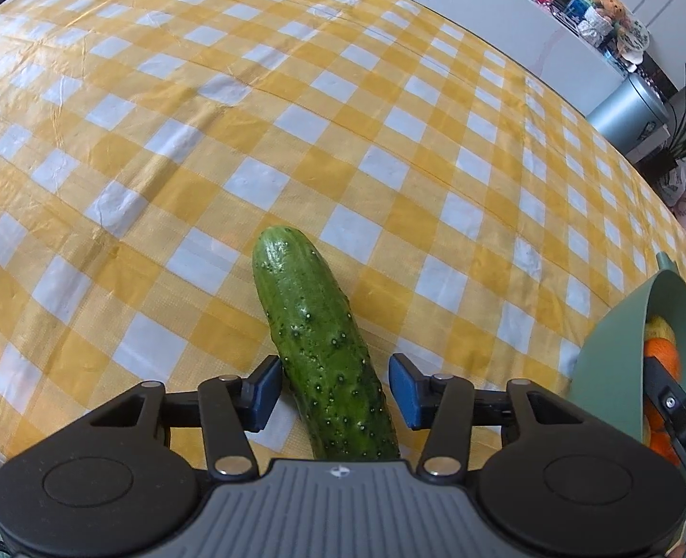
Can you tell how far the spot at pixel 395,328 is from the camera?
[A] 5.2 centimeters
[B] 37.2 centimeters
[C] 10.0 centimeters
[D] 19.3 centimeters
D
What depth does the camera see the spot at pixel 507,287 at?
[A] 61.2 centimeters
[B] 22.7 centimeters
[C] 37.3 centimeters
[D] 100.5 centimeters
B
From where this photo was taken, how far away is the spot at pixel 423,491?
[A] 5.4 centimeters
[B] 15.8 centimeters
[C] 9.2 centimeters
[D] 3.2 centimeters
A
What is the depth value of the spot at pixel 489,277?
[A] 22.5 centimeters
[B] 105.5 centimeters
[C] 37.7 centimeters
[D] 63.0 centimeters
A
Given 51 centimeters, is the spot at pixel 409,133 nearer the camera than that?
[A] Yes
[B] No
A
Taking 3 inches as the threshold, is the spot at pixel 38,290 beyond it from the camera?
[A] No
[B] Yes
B
